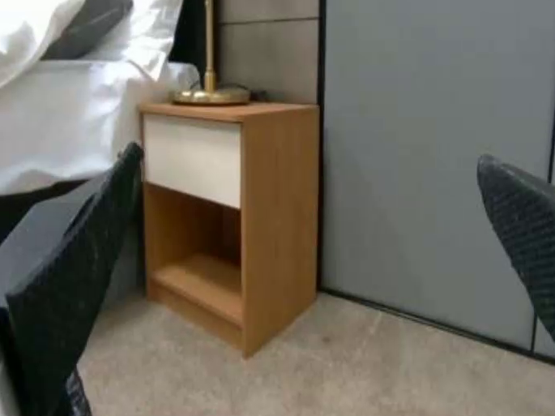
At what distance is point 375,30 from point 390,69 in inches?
3.36

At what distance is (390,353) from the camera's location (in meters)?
0.934

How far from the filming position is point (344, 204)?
110.8cm

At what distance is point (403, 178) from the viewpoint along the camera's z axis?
39.82 inches

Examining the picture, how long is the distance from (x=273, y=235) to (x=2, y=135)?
587 millimetres

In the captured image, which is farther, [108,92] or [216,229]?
[216,229]

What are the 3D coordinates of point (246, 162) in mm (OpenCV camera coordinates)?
(-68, -74, 852)

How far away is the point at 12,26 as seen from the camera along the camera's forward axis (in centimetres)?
75.5

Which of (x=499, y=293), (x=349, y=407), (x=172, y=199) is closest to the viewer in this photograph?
(x=349, y=407)

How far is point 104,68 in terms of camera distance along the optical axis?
0.958 metres

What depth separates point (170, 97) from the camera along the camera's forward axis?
109.0 centimetres

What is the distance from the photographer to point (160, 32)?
3.642 feet

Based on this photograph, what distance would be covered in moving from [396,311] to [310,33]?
2.023ft

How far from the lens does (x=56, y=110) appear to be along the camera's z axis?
859 mm

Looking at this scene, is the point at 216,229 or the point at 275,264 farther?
the point at 216,229

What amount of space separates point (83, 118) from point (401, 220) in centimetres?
80.8

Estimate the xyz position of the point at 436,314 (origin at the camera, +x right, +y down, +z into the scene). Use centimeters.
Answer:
(40.9, 20.5, 102.3)
